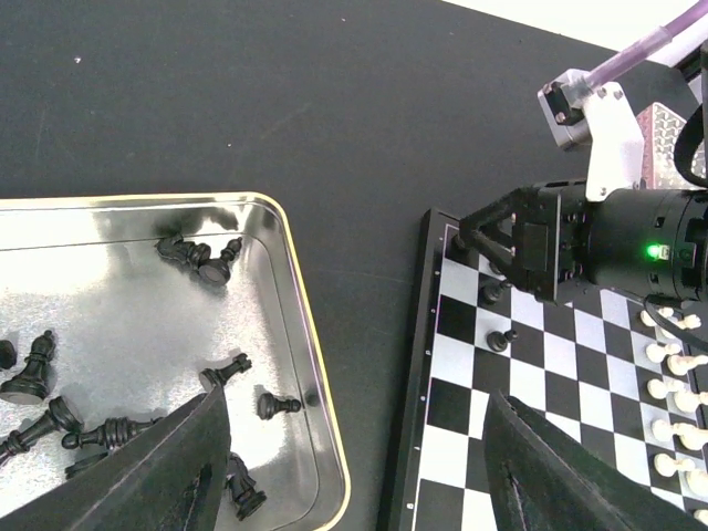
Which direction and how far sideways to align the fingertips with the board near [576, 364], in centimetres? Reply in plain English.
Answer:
For the fingers to line up with the board, the hand should shift 17.1 cm right.
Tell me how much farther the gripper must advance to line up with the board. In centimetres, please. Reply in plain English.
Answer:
Ignoring sideways offset, the board is ahead of the fingertips along the gripper's pointing direction by 20.5 cm.
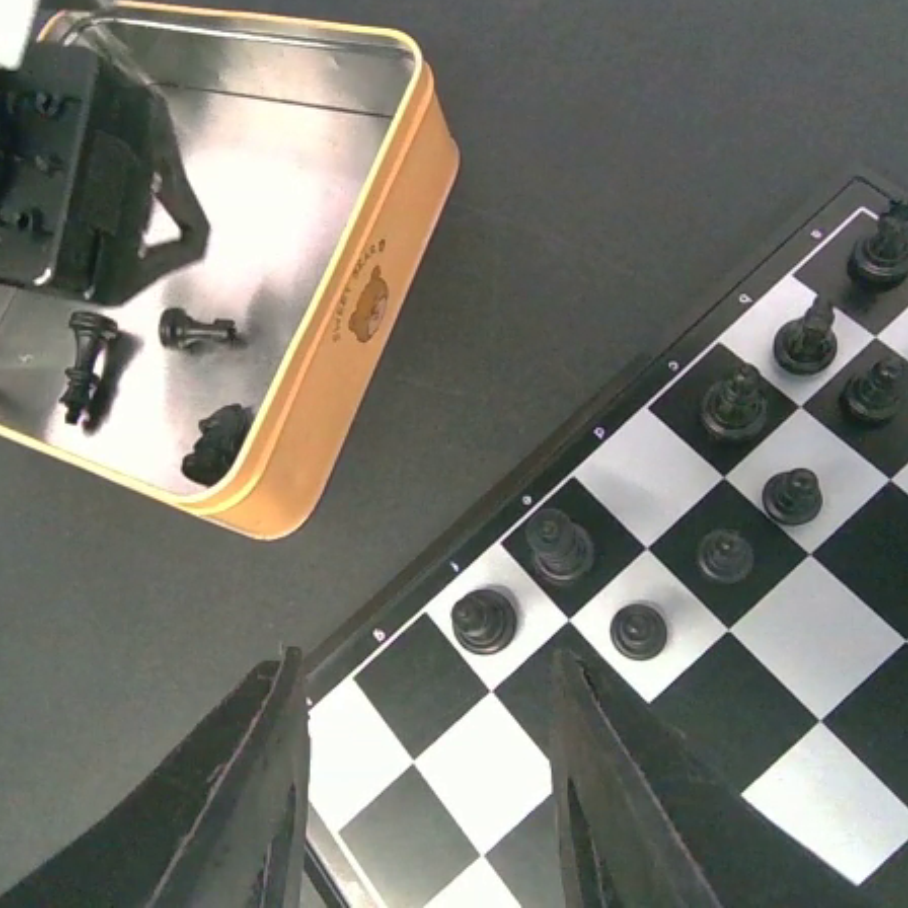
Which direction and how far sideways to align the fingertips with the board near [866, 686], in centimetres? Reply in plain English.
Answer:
For the fingers to line up with the board, the hand should shift 11.8 cm right.
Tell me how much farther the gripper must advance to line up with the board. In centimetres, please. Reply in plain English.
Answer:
Ignoring sideways offset, the board is ahead of the fingertips along the gripper's pointing direction by 8.8 cm.
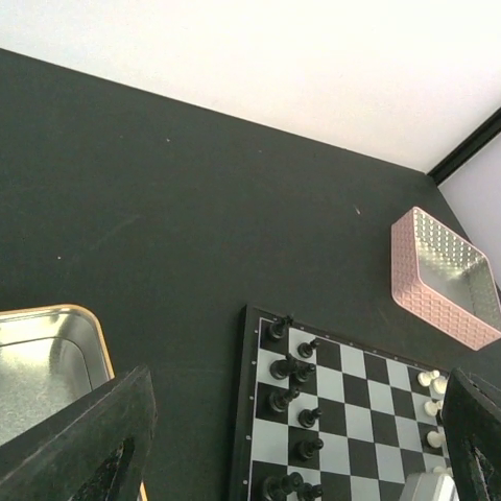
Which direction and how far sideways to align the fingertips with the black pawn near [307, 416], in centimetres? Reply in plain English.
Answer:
For the fingers to line up with the black pawn near [307, 416], the hand should shift 0.5 cm right.
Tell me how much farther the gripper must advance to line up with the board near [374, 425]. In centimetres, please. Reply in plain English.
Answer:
Ignoring sideways offset, the board is ahead of the fingertips along the gripper's pointing direction by 21.2 cm.
